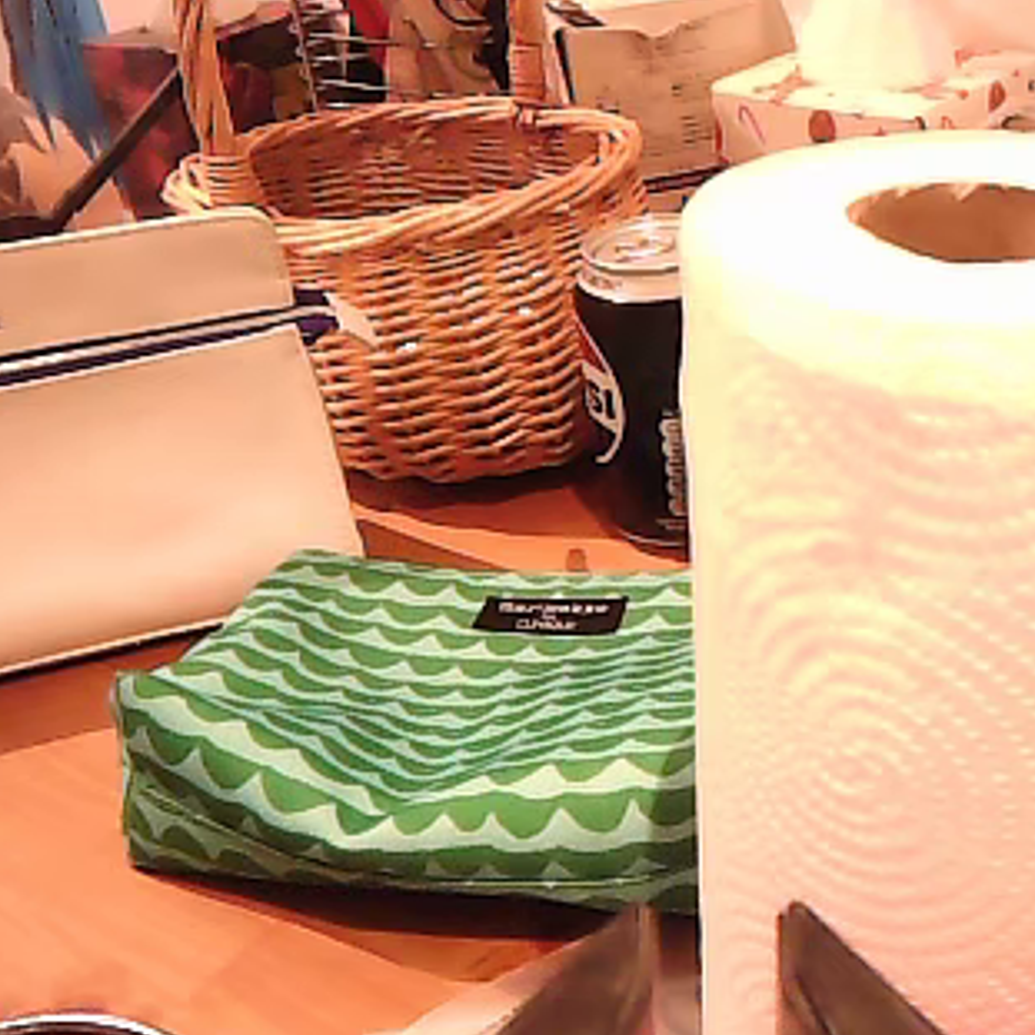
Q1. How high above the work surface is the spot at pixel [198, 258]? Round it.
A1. 5 in.

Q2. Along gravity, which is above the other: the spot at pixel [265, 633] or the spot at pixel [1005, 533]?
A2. The spot at pixel [1005, 533].

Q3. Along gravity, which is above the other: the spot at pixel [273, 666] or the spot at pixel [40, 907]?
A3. The spot at pixel [273, 666].

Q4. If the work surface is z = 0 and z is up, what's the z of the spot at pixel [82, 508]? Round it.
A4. 2 in.

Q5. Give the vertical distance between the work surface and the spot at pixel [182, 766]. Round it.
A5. 2 in.

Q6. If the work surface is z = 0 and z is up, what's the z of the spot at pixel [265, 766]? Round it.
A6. 2 in.

